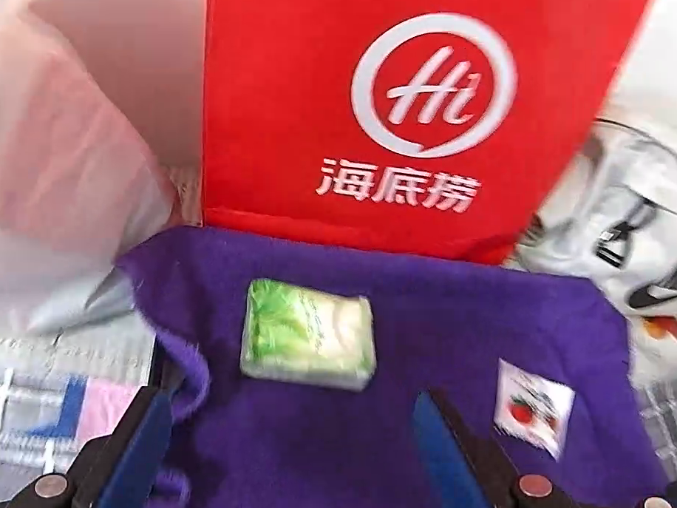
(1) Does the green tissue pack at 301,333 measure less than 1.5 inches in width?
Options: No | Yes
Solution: No
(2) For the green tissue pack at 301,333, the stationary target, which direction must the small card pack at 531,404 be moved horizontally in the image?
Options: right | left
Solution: left
